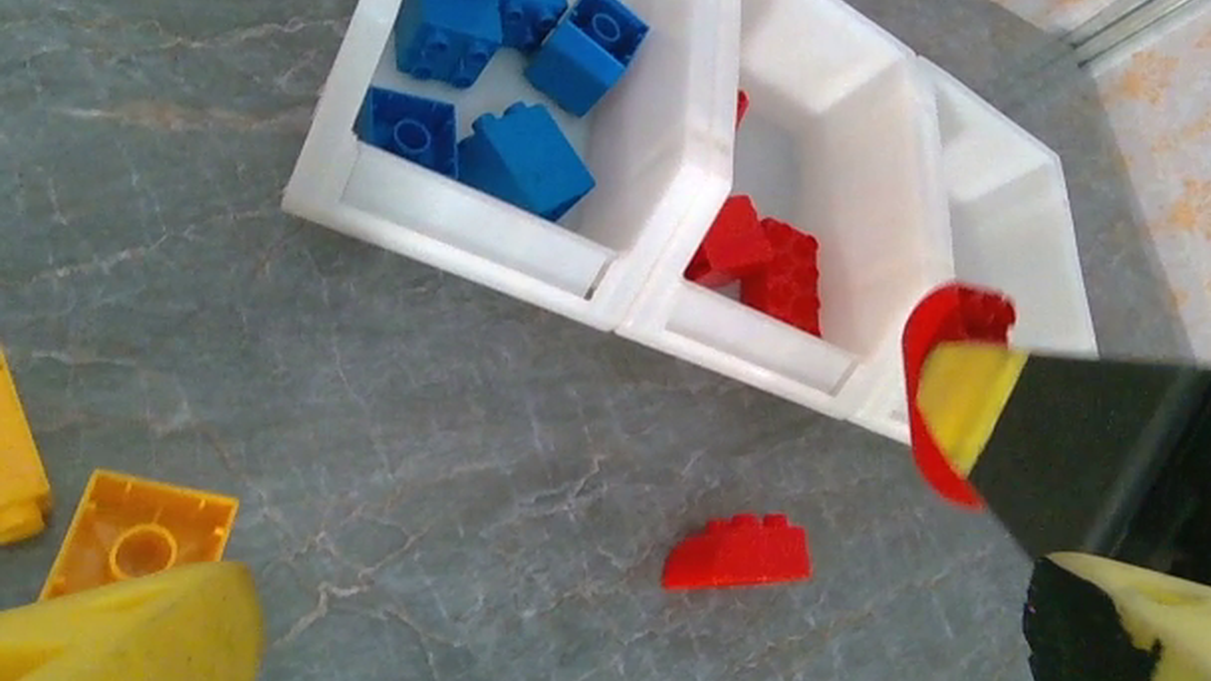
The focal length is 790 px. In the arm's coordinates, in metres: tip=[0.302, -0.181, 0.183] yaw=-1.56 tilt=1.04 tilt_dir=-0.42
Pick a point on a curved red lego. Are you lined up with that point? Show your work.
Curved red lego: at (737, 550)
Going straight down, the gripper lands at: (294, 649)
Gap right in the picture ≈ 0.137 m
Gap up in the picture ≈ 0.035 m
Picture right, in the arm's axes = (cos(yaw), sin(yaw)) = (cos(-1.56), sin(-1.56)) = (0.011, -1.000)
Picture up, in the arm's axes = (-sin(yaw), cos(yaw)) = (1.000, 0.011)
Move = gap right × picture right + gap up × picture up = 0.137 × (0.011, -1.000) + 0.035 × (1.000, 0.011) = (0.037, -0.137) m
New position = tip + move = (0.302, -0.181) + (0.037, -0.137) = (0.339, -0.318) m
Distance to move = √(0.037² + (-0.137)²) = 0.142 m
Lined up (within 0.02 m)? 0.142 ≥ 0.02, so no
